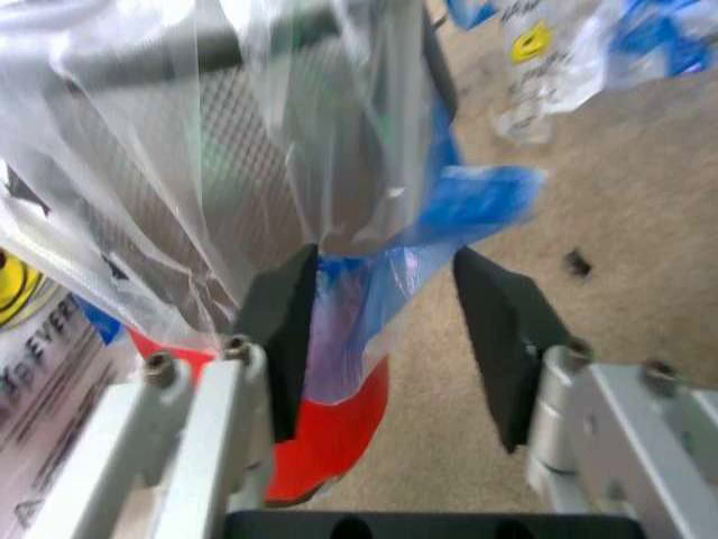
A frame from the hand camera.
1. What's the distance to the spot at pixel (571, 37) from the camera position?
It's about 540 millimeters away.
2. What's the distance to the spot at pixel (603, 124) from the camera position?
It's about 556 millimeters away.
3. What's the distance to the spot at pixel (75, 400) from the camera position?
It's about 344 millimeters away.
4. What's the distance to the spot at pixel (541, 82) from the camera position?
It's about 575 millimeters away.
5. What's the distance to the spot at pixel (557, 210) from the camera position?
It's about 515 millimeters away.
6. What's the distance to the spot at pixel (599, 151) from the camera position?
It's about 532 millimeters away.
